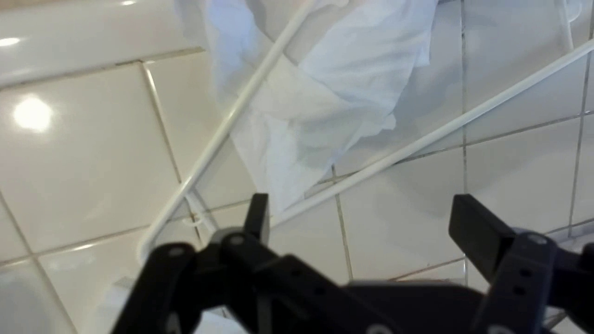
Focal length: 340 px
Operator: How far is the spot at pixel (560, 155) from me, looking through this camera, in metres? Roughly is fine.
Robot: 0.30 metres
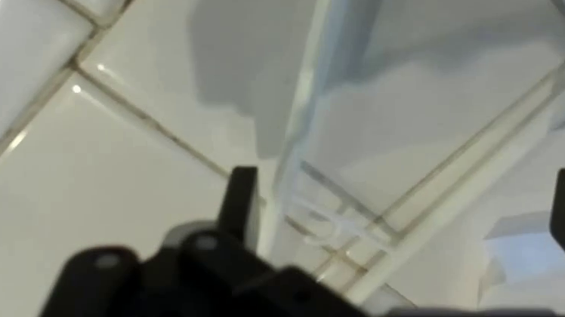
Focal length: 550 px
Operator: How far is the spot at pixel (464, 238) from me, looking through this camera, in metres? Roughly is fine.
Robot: 0.21 metres
